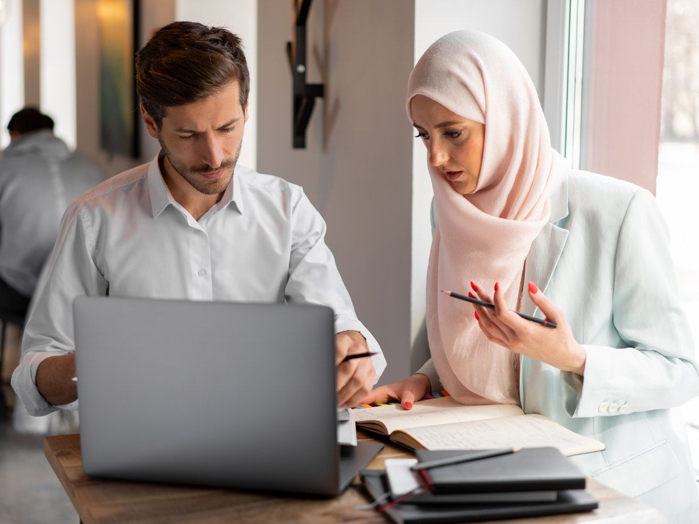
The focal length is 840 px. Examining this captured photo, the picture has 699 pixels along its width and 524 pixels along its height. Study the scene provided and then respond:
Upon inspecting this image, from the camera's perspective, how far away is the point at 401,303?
7.20ft

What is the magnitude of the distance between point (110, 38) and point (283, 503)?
4444mm

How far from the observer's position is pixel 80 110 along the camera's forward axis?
645cm

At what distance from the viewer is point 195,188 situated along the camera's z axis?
1.67 meters

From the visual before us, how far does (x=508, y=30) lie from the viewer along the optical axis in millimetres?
2111

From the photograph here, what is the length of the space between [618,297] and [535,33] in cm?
88

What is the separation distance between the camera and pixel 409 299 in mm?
2136

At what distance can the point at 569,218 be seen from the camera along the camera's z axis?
63.0 inches

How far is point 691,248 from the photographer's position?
1.80 meters

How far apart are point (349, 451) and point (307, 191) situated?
1.82m

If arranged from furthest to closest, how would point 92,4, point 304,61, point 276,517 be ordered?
point 92,4, point 304,61, point 276,517

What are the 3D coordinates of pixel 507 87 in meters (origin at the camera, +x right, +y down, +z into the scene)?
(0.30, -0.33, 1.58)

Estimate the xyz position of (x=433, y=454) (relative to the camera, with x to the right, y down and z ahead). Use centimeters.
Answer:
(11, 26, 114)

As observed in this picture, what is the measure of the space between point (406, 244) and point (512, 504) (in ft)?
3.78

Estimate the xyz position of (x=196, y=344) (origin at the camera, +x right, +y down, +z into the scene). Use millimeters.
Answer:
(-194, 105, 1059)

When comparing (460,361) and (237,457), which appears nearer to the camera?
(237,457)

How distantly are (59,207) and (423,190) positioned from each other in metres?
2.41

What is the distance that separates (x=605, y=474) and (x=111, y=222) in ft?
3.43

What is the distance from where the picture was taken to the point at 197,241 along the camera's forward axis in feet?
5.51

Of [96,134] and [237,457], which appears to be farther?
[96,134]

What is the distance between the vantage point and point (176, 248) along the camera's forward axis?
5.47 feet

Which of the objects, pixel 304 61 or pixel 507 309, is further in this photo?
pixel 304 61

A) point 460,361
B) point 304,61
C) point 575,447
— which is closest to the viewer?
point 575,447
